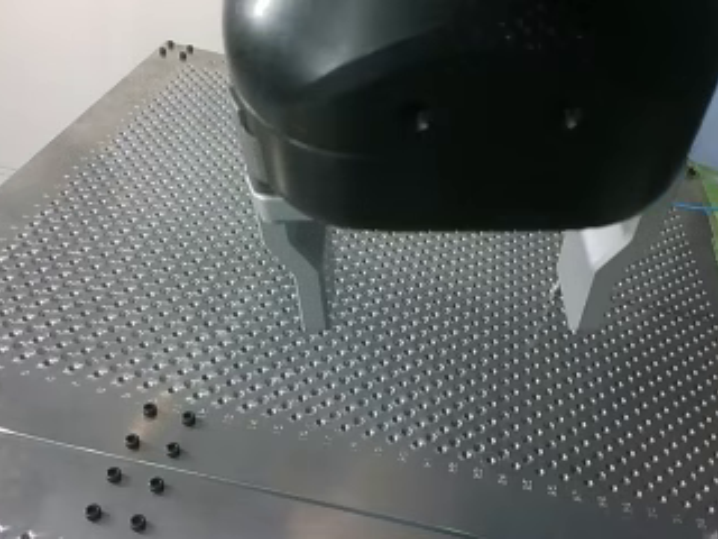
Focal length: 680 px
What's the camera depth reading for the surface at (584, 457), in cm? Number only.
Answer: 55.1
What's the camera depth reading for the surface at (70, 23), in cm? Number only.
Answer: 158.1
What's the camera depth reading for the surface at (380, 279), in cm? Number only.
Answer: 69.5
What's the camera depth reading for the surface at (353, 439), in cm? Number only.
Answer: 53.4
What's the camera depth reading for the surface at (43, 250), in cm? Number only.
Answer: 65.7
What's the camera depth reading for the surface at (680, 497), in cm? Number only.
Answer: 53.2
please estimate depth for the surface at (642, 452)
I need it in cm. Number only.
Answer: 56.3
